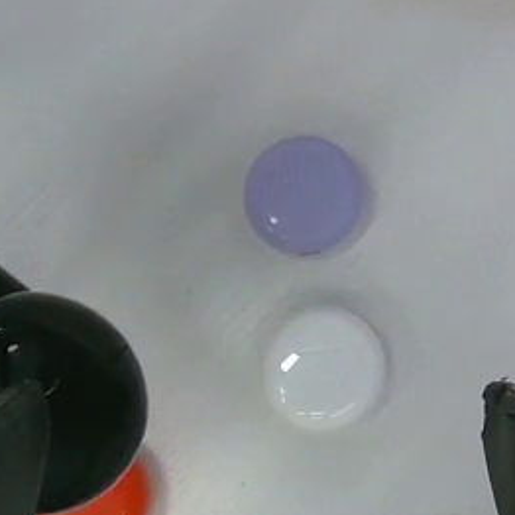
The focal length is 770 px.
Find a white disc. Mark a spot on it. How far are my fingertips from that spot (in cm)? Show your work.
Where the fingertips would meet: at (263, 397), depth ≈ 14.9 cm
White disc: at (327, 358), depth ≈ 29.9 cm
Ahead = object depth - fingertip depth = 29.9 - 14.9 = 15.0 cm
Right of the fingertips ≈ 2.3 cm
Down from the fingertips ≈ 0.2 cm
Distance = sqrt(ahead^2 + right^2 + down^2) = sqrt(15.0^2 + 2.3^2 + 0.2^2) = 15.2 cm
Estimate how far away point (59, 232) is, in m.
0.341
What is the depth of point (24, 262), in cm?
34.1
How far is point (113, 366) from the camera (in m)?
0.155
